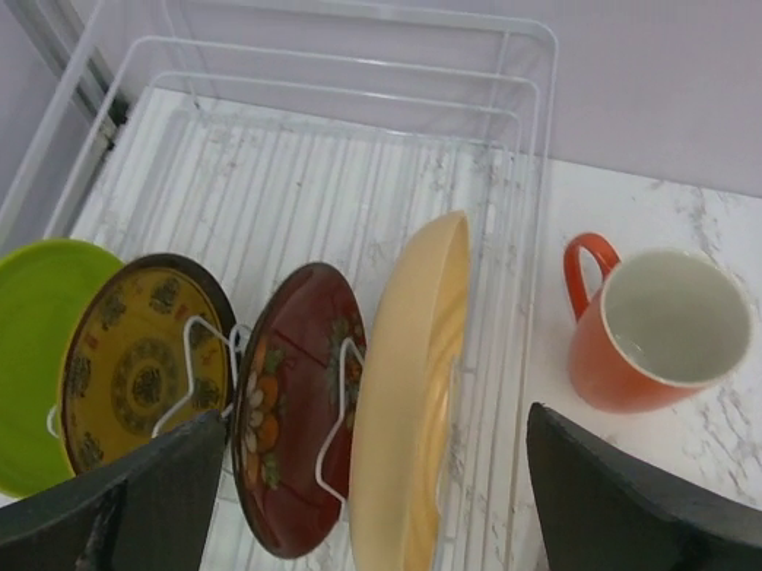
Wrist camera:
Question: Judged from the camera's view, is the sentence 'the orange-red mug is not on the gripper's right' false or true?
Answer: false

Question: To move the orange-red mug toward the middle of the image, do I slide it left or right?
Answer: left

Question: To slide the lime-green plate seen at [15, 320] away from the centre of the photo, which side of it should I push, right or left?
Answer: right

